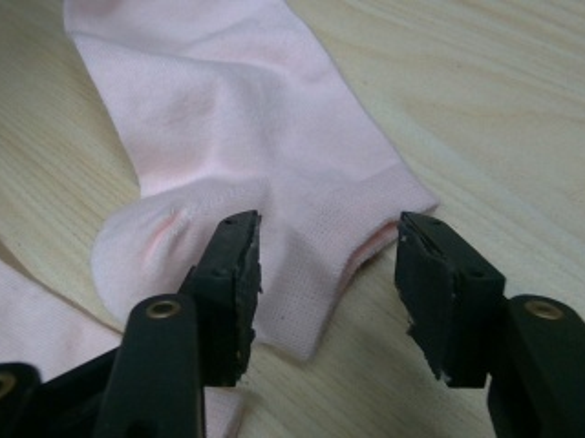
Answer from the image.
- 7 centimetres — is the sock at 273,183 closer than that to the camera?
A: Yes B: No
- B
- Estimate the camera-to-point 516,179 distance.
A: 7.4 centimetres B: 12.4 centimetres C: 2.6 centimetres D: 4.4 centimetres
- B
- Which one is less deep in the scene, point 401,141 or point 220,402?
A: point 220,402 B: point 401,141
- A
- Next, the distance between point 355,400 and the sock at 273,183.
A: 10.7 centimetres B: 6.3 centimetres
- B
